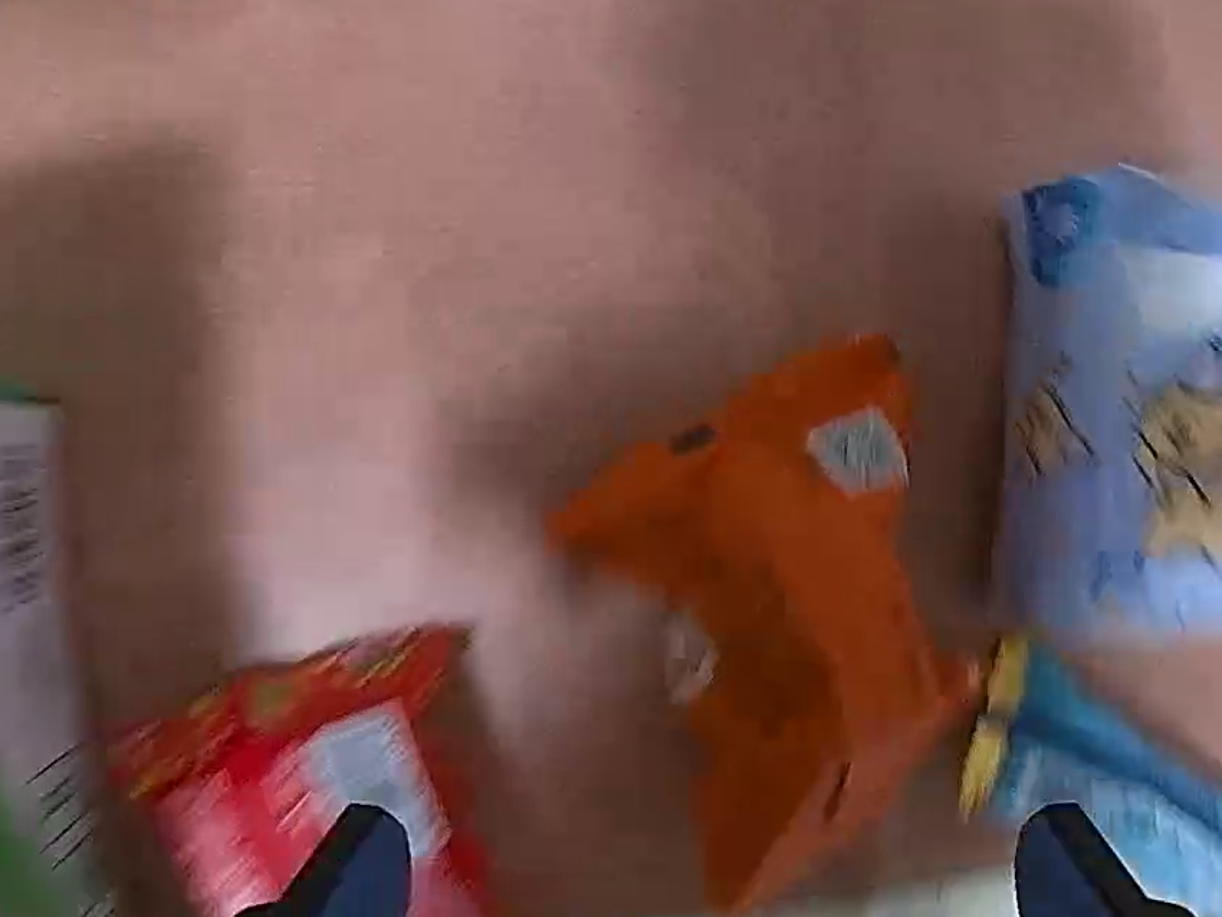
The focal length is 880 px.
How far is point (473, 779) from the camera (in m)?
0.177
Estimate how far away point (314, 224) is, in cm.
15.3
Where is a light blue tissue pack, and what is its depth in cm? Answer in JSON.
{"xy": [1147, 328], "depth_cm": 15.3}
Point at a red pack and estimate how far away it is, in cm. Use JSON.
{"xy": [245, 782], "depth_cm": 14.7}
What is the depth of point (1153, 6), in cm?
17.2
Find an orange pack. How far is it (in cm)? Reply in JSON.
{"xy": [756, 522], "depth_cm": 14.6}
